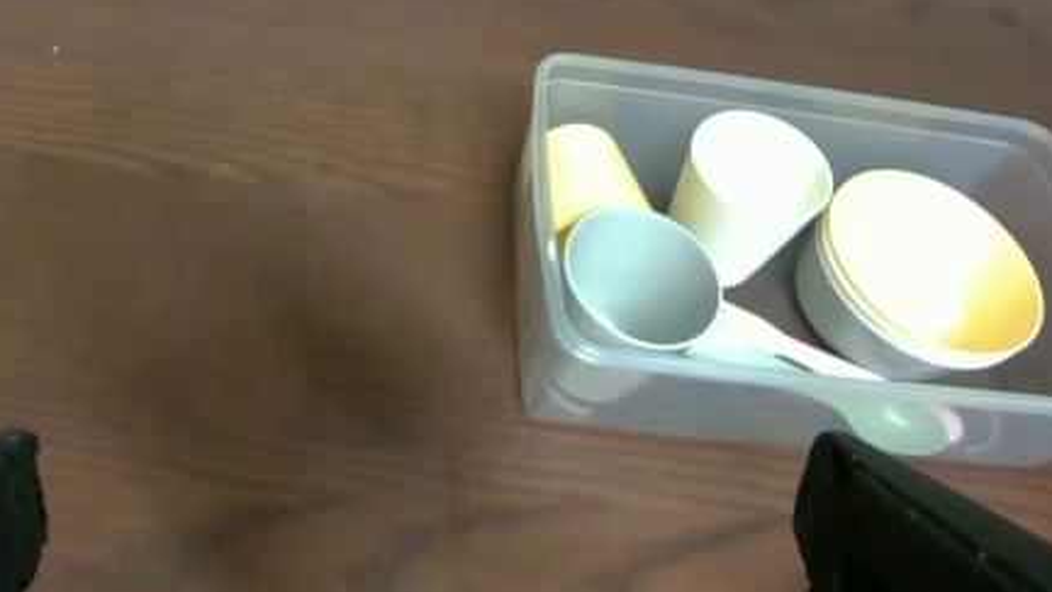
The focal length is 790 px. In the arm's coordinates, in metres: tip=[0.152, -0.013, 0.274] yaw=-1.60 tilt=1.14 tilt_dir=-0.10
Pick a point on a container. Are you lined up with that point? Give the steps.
Container: at (656, 400)
Where the gripper would land, going straight down: below the picture
Error right in the picture: about 0.150 m
Error up in the picture: about 0.119 m
Picture right, in the arm's axes = (cos(yaw), sin(yaw)) = (cos(-1.60), sin(-1.60)) = (-0.029, -1.000)
Picture up, in the arm's axes = (-sin(yaw), cos(yaw)) = (1.000, -0.029)
Move = error right * picture right + error up * picture up = 0.150 * (-0.029, -1.000) + 0.119 * (1.000, -0.029) = (0.115, -0.153) m
Target = tip + move = (0.152, -0.013) + (0.115, -0.153) = (0.267, -0.166) m
Length of the move = sqrt(0.115^2 + (-0.153)^2) = 0.191 m
Lined up (within 0.02 m)? 0.191 >= 0.02, so no
